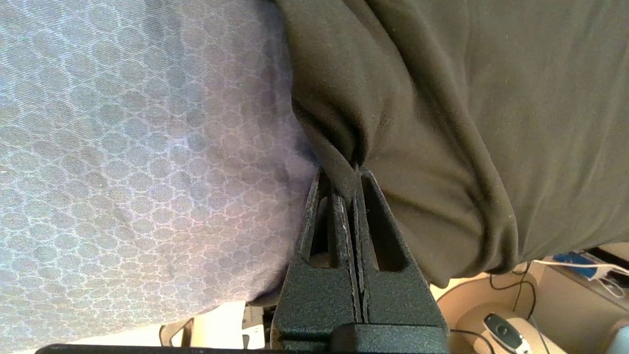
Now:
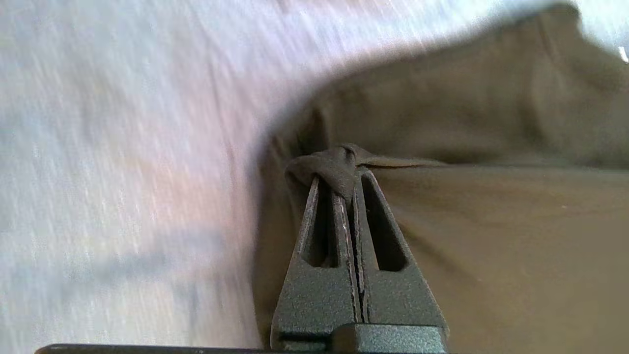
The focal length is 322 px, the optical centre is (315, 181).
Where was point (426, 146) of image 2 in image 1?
out of view
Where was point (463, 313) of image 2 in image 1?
out of view
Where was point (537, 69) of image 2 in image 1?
out of view
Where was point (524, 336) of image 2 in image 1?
out of view
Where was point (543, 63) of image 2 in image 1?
out of view
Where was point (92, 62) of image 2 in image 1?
out of view
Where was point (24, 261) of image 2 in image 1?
out of view
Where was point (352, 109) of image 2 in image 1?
out of view
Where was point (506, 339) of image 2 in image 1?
out of view
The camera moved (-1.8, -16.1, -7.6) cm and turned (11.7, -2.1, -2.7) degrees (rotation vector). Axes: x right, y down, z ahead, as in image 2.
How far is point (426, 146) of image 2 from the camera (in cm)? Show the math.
Same point in image 1: out of view, so can't triangulate
Estimated depth ~ 17.0 cm
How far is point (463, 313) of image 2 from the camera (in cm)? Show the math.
Same point in image 1: out of view, so can't triangulate
Estimated depth ~ 19.1 cm
